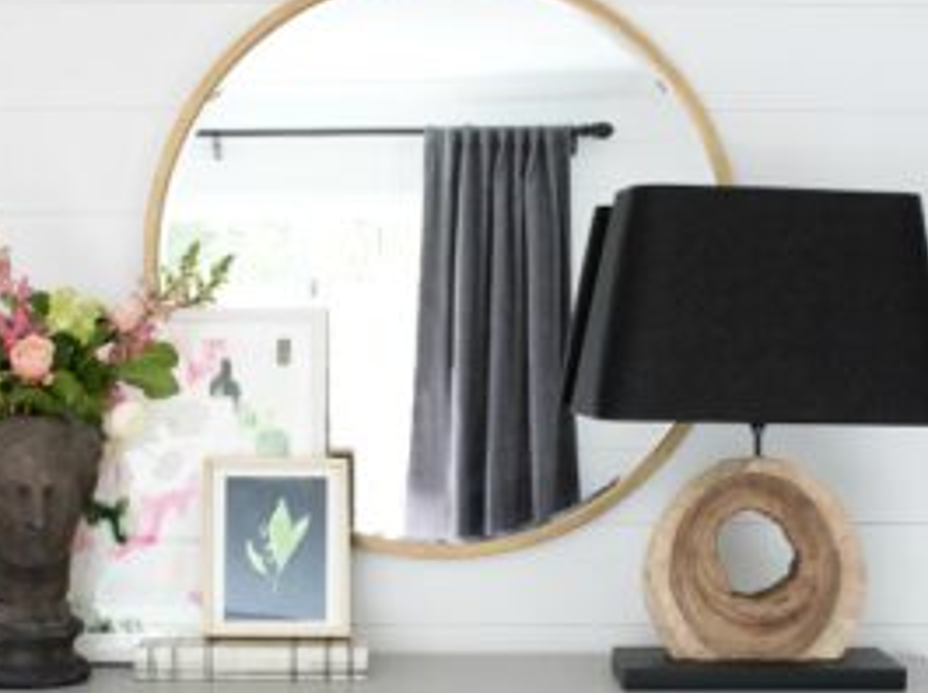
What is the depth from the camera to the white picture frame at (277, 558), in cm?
268.0
